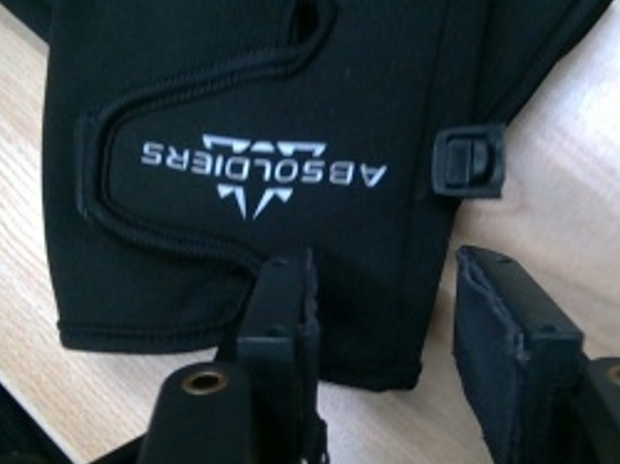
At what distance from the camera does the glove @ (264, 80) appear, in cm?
10.7 cm.
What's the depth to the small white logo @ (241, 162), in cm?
10.7 cm.
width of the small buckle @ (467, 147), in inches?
0.5 in.
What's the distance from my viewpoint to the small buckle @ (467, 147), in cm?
10.0 cm.
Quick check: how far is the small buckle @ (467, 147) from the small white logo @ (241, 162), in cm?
4.4 cm.
